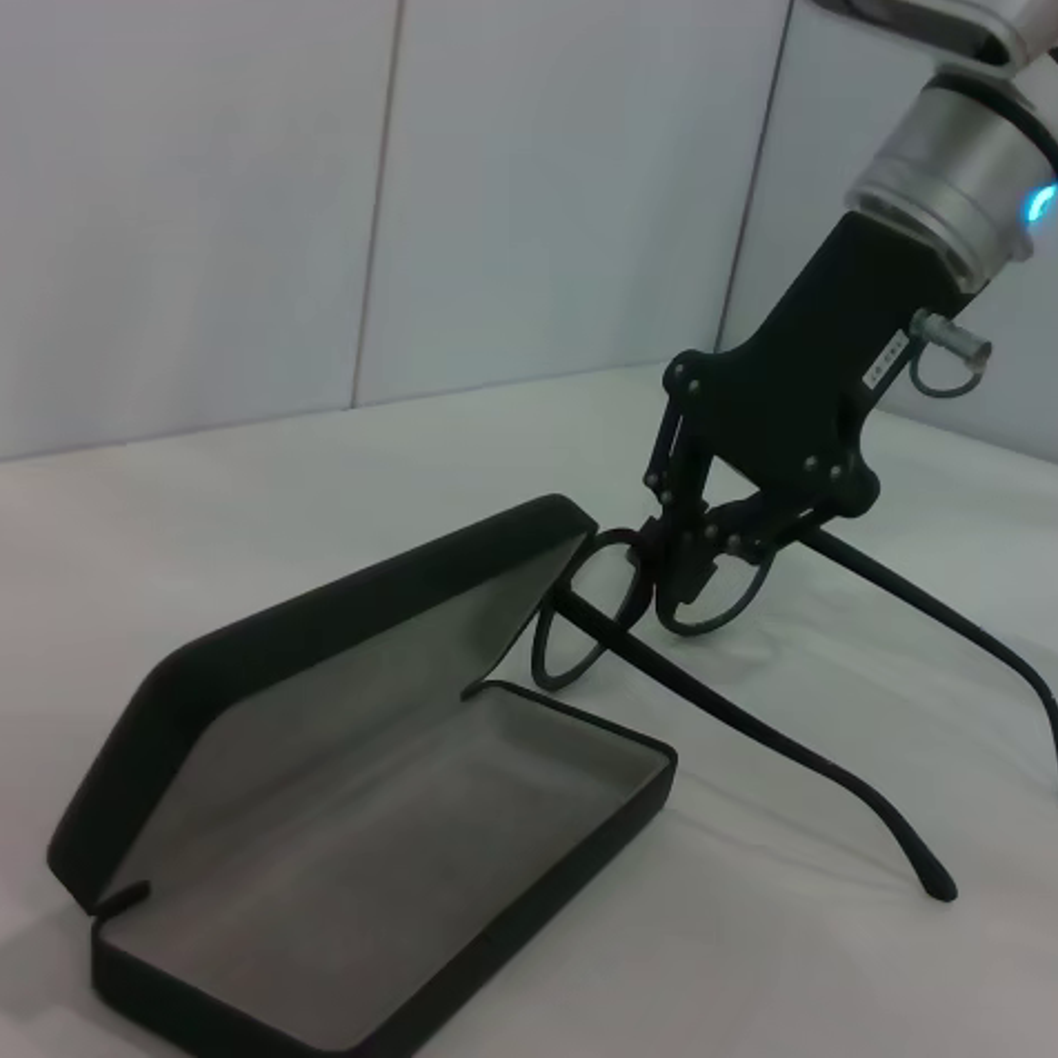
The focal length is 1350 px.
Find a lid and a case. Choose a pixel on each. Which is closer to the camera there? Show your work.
Lid: at (143, 807), depth ≈ 26.2 cm
Case: at (321, 830), depth ≈ 33.7 cm
Compare the depths: 26.2 < 33.7
Closer to the camera: lid
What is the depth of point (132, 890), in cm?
28.7
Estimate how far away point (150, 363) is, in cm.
57.4
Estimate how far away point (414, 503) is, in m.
0.589
